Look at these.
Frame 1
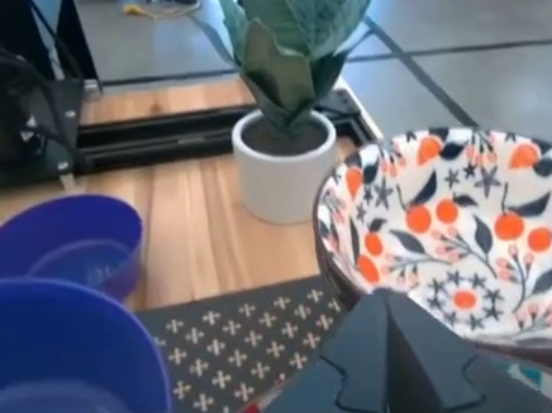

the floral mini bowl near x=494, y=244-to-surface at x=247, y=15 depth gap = 16 cm
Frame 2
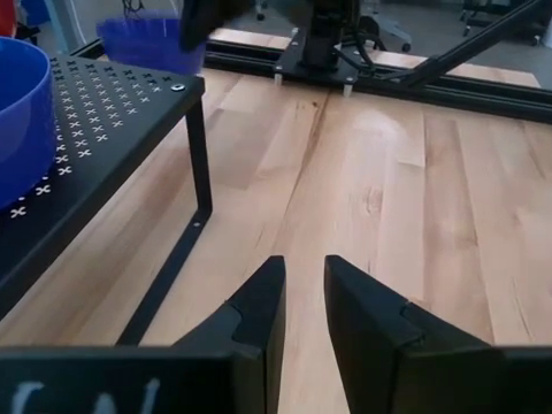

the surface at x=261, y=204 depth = 38 cm
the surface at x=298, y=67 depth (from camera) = 58 cm
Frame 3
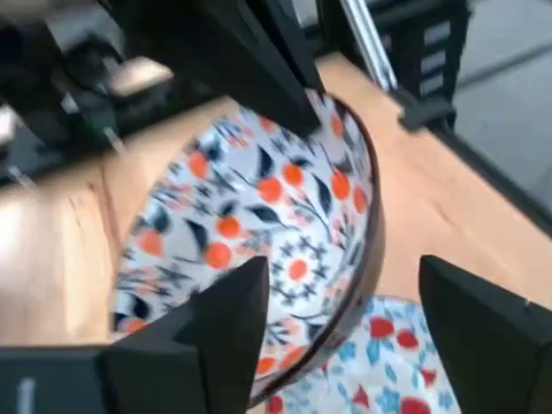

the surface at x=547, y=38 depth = 199 cm
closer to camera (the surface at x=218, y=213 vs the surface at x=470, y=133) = the surface at x=218, y=213
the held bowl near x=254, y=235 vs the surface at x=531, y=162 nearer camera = the held bowl near x=254, y=235
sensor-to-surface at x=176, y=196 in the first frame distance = 51 cm
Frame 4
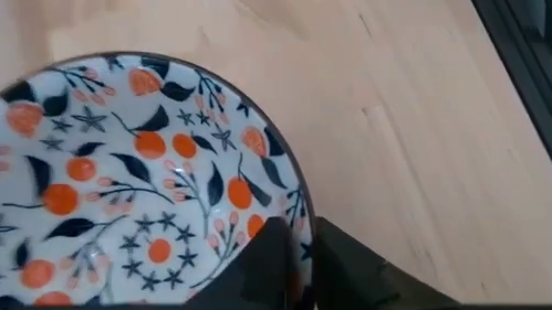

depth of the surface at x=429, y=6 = 17 cm
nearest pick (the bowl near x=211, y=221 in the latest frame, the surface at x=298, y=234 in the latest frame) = the surface at x=298, y=234 in the latest frame
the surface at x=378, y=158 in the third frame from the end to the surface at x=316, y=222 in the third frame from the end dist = 14 cm
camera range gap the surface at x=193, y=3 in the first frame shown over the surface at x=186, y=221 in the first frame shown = 274 cm
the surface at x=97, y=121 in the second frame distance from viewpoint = 23 cm
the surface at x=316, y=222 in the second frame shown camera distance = 37 cm
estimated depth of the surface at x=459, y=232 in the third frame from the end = 37 cm
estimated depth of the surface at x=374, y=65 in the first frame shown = 275 cm
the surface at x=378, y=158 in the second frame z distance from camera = 45 cm
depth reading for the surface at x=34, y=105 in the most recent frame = 10 cm
